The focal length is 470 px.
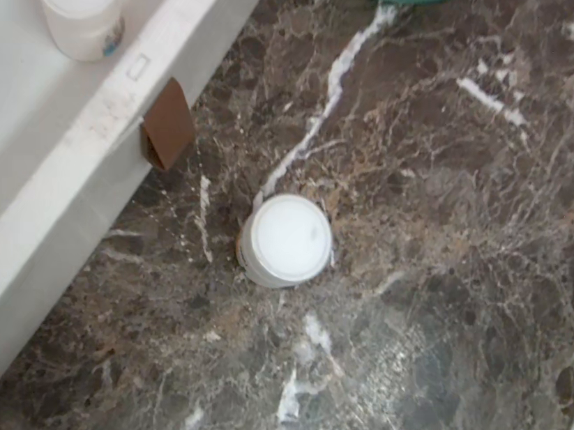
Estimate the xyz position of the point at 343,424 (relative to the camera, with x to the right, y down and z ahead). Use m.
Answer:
(0.021, 0.084, 0.213)

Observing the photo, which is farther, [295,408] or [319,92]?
[319,92]

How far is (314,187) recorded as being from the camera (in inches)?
9.07

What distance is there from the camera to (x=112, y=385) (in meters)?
0.19

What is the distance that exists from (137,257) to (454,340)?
0.15 meters

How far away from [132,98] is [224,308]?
0.10m

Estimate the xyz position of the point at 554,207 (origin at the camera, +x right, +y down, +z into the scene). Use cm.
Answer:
(12.9, -0.4, 26.5)

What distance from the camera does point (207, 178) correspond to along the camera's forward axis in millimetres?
216

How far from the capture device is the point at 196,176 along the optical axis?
215mm

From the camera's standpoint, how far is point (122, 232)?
0.20 meters

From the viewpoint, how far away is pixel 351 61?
0.25 meters

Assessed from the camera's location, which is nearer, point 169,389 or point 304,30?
point 169,389

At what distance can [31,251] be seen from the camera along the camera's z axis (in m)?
0.12

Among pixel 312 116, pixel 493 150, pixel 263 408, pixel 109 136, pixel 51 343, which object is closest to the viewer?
pixel 109 136

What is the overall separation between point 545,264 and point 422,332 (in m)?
0.07

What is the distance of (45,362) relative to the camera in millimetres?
182

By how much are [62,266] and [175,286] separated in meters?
0.05

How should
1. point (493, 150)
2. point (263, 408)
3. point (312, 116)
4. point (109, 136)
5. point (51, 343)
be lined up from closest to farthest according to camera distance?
1. point (109, 136)
2. point (51, 343)
3. point (263, 408)
4. point (312, 116)
5. point (493, 150)

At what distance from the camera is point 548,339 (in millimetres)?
249

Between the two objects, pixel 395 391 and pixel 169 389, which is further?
pixel 395 391

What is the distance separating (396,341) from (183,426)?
10.1cm

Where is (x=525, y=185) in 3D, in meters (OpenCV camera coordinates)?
(0.116, -0.015, 0.263)
